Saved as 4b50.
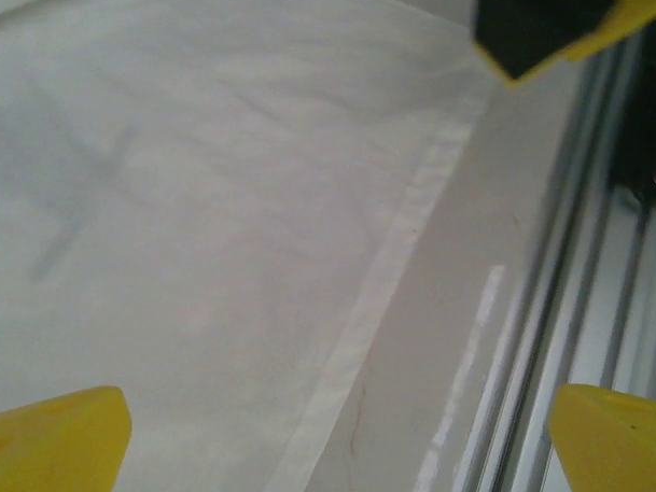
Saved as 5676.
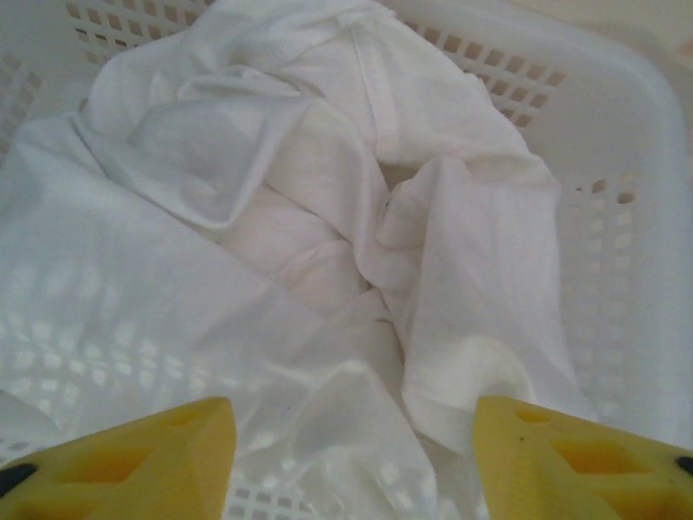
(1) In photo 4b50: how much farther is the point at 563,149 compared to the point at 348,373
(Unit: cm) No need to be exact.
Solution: It's 6 cm farther away.
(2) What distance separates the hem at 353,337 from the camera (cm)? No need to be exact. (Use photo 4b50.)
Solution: Its depth is about 27 cm.
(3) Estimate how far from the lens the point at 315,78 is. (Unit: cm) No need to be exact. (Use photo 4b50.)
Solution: 32 cm from the camera.
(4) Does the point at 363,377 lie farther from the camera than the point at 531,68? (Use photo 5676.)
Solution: Nope
